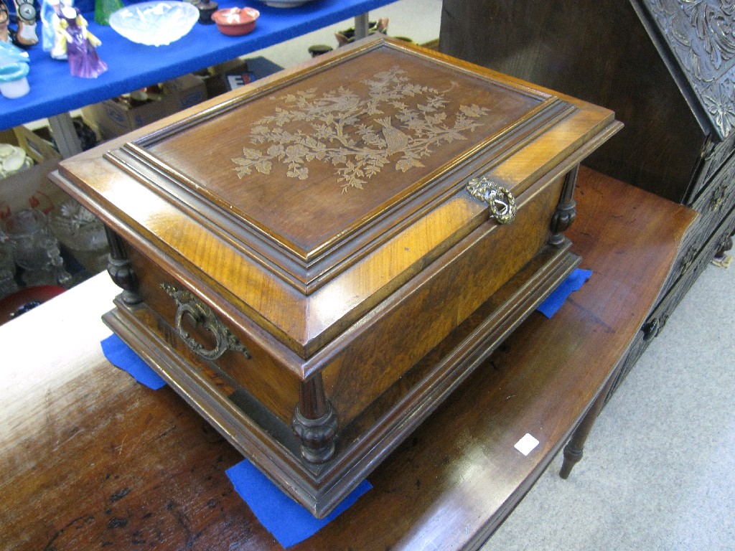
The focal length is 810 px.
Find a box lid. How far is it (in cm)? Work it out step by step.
Position in the image: (330, 181)
Edges: (118, 230), (608, 111)
Span in the image = sqrt((608 - 118)**2 + (230 - 111)**2) = 504 px
Actual span ~ 48.5 cm
Distance from the camera = focal length * actual span / span in the image = 810 * 48.5 / 504 = 77.9 cm
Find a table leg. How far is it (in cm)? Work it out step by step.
Position in the image: (583, 430)
Edges: (561, 477), (616, 368)
Span in the image = sqrt((616 - 561)**2 + (477 - 368)**2) = 122 px
Actual span ~ 16.2 cm
Distance from the camera = focal length * actual span / span in the image = 810 * 16.2 / 122 = 107.6 cm
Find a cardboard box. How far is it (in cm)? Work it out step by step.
Position in the image: (146, 112)
Edges: (87, 123), (205, 88)
Span in the image = sqrt((205 - 87)**2 + (123 - 88)**2) = 123 px
Actual span ~ 23.8 cm
Distance from the camera = focal length * actual span / span in the image = 810 * 23.8 / 123 = 156.7 cm
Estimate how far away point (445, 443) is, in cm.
81.8
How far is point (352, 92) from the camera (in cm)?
89.7
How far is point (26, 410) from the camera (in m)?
0.844
